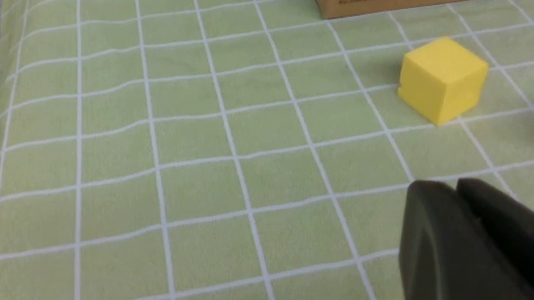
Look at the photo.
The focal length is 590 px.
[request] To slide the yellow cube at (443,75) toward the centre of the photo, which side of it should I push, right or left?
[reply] right
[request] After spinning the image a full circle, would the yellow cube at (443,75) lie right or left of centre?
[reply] right
